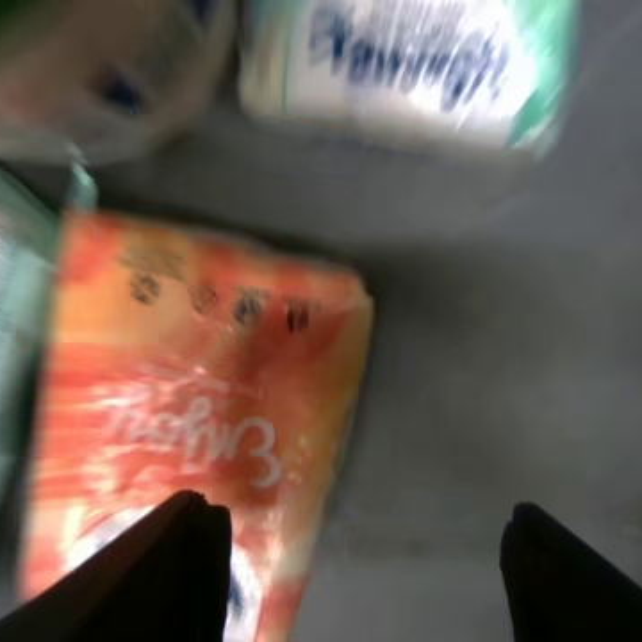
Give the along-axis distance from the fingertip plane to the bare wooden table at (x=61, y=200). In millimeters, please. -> I can't spot any bare wooden table.
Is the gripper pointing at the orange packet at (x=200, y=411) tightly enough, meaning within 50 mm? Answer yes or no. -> yes
